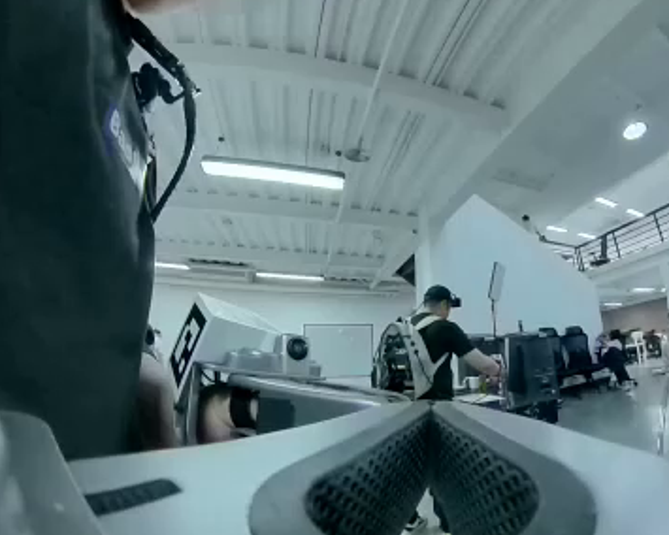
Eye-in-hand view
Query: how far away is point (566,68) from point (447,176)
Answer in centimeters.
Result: 155.6 centimeters
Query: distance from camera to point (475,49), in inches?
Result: 52.2 inches
